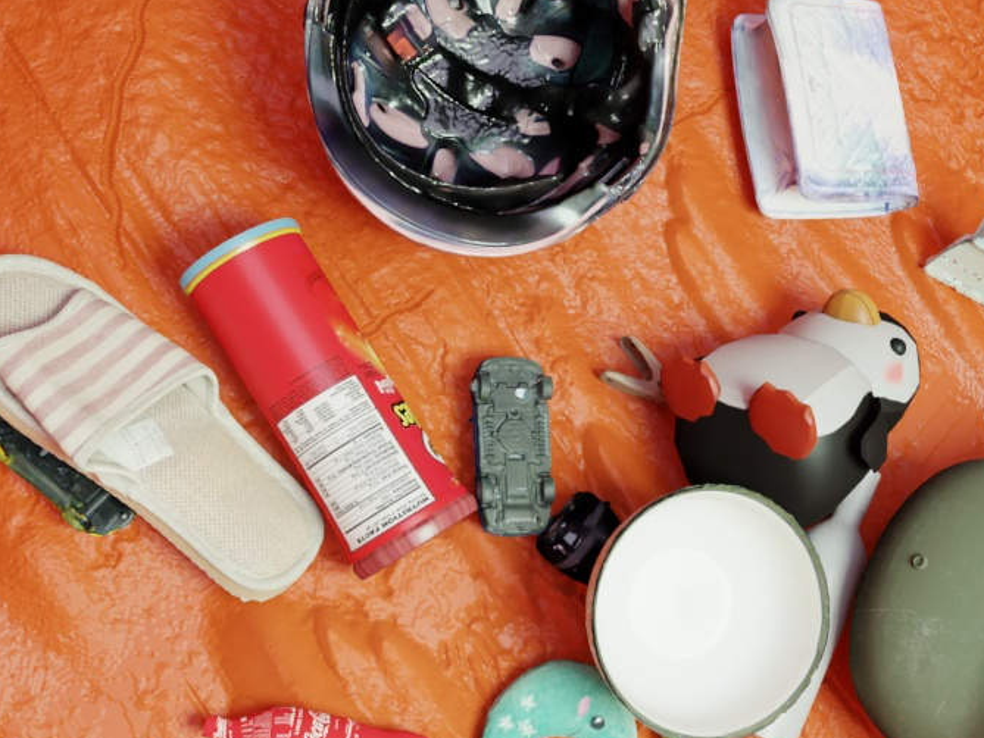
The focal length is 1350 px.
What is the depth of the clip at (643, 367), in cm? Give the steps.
Edges: (603, 371), (664, 403)
Physical size across the view ≈ 4.8 cm
Size in the image = √((664 − 603)² + (403 − 371)²) = 69 px
Depth = focal length × physical size ÷ size in the image = 1350 × 4.8 ÷ 69 = 93.9 cm
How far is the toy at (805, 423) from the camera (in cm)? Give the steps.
Edges: (678, 456), (918, 355)
Physical size across the view ≈ 17.6 cm
Size in the image = √((918 − 678)² + (456 − 355)²) = 260 px
Depth = focal length × physical size ÷ size in the image = 1350 × 17.6 ÷ 260 = 91.4 cm
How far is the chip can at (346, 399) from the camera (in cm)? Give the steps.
Edges: (230, 237), (419, 543)
Physical size across the view ≈ 22.3 cm
Size in the image = √((419 − 230)² + (543 − 237)²) = 360 px
Depth = focal length × physical size ÷ size in the image = 1350 × 22.3 ÷ 360 = 83.6 cm
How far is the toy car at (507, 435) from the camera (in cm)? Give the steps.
Edges: (512, 356), (513, 536)
Physical size across the view ≈ 11.8 cm
Size in the image = √((513 − 512)² + (536 − 356)²) = 180 px
Depth = focal length × physical size ÷ size in the image = 1350 × 11.8 ÷ 180 = 88.5 cm
